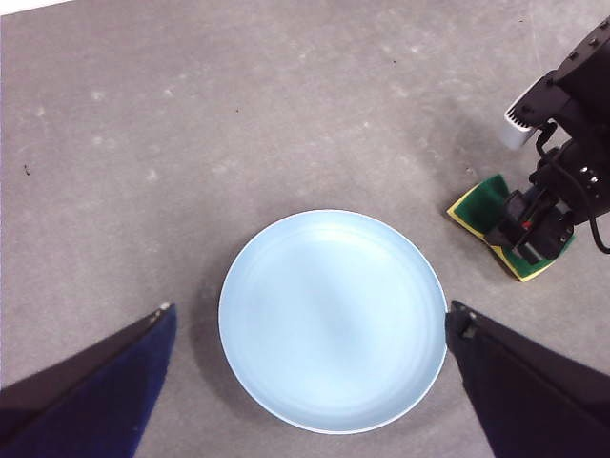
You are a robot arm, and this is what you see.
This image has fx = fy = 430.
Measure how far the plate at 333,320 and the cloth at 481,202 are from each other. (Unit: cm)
~19 centimeters
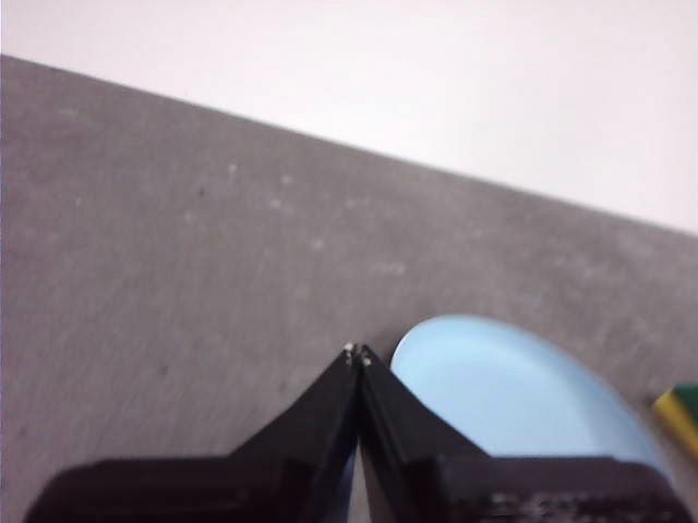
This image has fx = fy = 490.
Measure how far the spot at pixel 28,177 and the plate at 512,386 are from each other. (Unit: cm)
~43 centimeters
